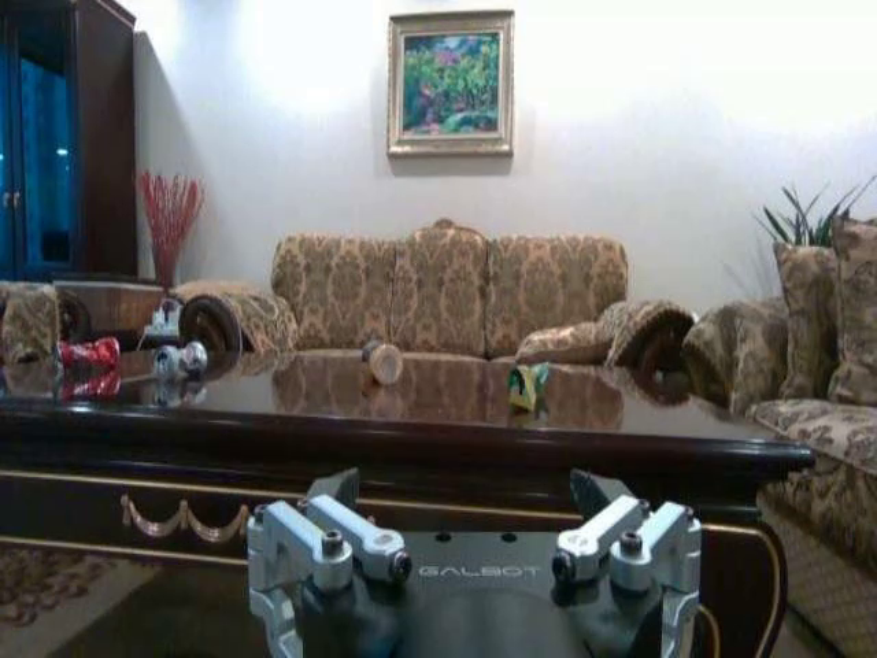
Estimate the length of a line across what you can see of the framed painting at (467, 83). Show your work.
Physical size ≈ 75.1 cm
Endpoints: (389, 83), (513, 83)
Size in the image = 513 - 389 = 124 px
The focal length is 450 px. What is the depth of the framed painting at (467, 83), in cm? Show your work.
Distance from the camera = focal length · physical size / size in the image = 450 · 75.1 / 124 = 272.5 cm
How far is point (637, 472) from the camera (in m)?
0.60
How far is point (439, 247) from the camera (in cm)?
246.6
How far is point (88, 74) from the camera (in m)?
2.63
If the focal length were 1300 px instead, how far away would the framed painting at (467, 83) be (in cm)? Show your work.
Distance from the camera = focal length · physical size / size in the image = 1300 · 75.1 / 124 = 787.3 cm
